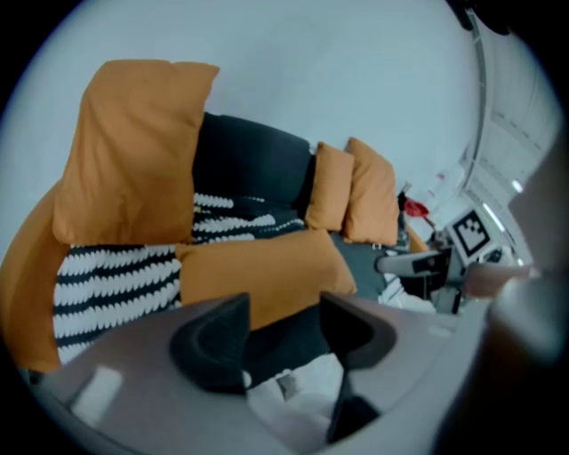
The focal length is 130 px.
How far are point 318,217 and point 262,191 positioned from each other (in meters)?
0.238

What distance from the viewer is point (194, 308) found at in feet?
0.183

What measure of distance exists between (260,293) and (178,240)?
0.236 meters

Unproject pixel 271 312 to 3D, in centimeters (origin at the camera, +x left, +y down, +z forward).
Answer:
(2.3, 13.0, 18.7)

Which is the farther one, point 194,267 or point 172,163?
point 172,163

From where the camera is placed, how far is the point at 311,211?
1.652ft

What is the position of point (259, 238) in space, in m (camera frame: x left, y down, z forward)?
(0.077, 0.028, 0.375)

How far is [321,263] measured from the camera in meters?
0.276

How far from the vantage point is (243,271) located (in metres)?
0.203

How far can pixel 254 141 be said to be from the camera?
0.398 m

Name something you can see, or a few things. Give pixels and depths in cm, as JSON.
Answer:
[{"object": "orange cushion", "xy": [259, 275], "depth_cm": 20.8}]

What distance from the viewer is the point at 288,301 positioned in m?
0.203

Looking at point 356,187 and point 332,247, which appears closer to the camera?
point 332,247

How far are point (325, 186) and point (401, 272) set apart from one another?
39.5 cm

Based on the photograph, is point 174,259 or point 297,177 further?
point 297,177

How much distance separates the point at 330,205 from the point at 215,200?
1.376 ft

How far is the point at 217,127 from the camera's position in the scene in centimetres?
32.9

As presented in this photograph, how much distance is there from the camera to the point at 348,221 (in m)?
0.553
